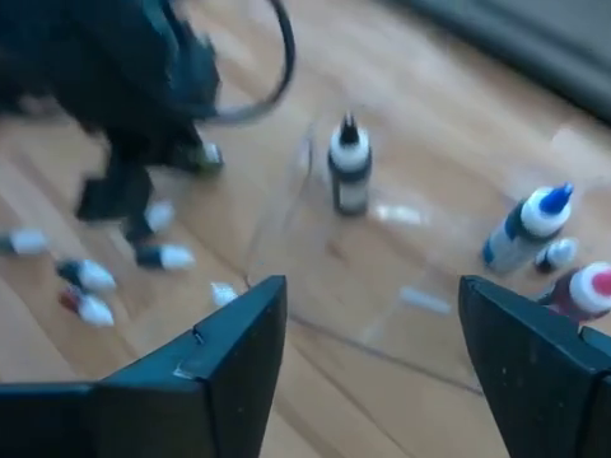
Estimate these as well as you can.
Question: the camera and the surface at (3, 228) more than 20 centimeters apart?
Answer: Yes.

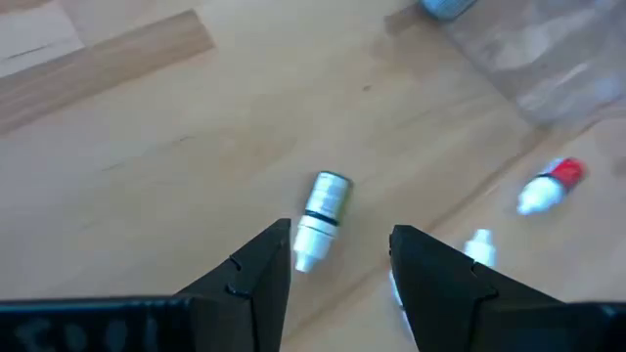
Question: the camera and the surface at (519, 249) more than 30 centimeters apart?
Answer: No.

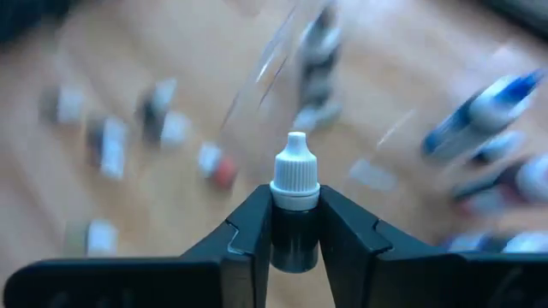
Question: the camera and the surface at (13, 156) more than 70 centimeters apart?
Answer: No.

